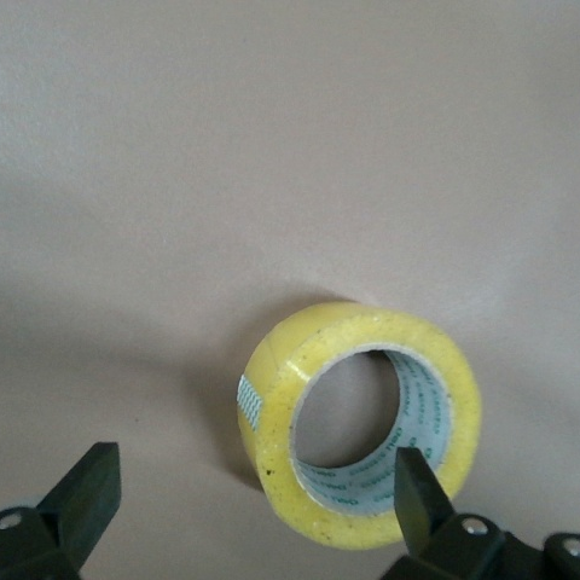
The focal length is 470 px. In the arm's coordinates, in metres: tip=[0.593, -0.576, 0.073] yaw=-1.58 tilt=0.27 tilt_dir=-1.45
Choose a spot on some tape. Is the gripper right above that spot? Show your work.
Tape: at (296, 399)
Where the gripper would land: (227, 410)
Offset right in the image ≈ 0.023 m
Offset up in the image ≈ 0.017 m
Image right, in the arm's axes = (cos(yaw), sin(yaw)) = (cos(-1.58), sin(-1.58)) = (-0.009, -1.000)
Image up, in the arm's axes = (-sin(yaw), cos(yaw)) = (1.000, -0.009)
Move = offset right · image right + offset up · image up = 0.023 · (-0.009, -1.000) + 0.017 · (1.000, -0.009) = (0.017, -0.023) m
New position = tip + move = (0.593, -0.576) + (0.017, -0.023) = (0.610, -0.599) m
Distance to move = √(0.017² + (-0.023)²) = 0.029 m
Lined up (within 0.02 m)? 0.029 ≥ 0.02, so no
